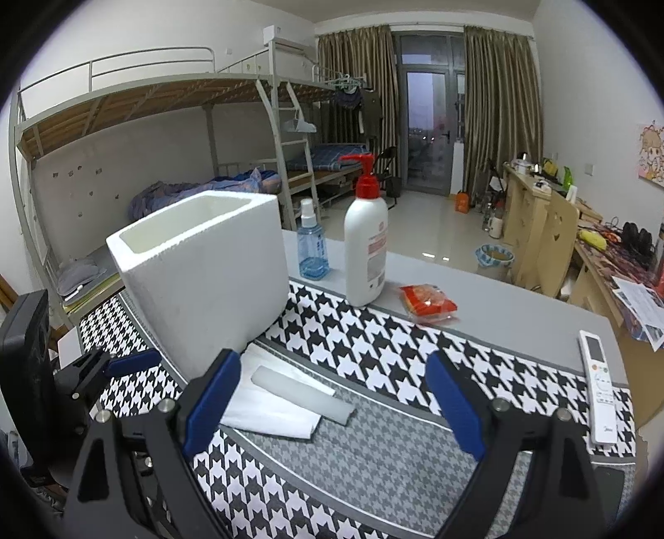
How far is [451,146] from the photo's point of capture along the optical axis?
298.2cm

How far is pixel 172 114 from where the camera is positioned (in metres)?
1.676

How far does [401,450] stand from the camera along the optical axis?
186 millimetres

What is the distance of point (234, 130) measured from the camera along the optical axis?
2396mm

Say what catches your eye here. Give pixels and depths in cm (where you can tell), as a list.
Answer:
- blue spray bottle (312, 245): 39.2 cm
- red snack packet (428, 303): 31.5 cm
- short white foam strip (303, 394): 23.3 cm
- white foam box (208, 270): 21.8 cm
- white remote control (598, 386)
- thin white foam sheet (266, 411): 22.1 cm

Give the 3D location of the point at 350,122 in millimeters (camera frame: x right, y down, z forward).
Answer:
(271, -2484, 3353)

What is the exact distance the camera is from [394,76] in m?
2.648

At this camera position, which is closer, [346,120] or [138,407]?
[138,407]

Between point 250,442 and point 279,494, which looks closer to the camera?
point 279,494

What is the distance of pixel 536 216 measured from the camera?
1.149 m

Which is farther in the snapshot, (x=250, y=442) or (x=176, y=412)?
(x=250, y=442)

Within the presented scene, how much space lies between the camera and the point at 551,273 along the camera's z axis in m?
0.754

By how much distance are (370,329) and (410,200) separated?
131.17 inches

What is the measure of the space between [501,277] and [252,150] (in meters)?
2.936

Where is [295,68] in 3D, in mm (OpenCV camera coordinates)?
(-553, -3166, 2726)

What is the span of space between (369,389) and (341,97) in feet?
10.008

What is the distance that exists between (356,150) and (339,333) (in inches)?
139.87

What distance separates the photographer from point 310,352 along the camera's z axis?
29.3 cm
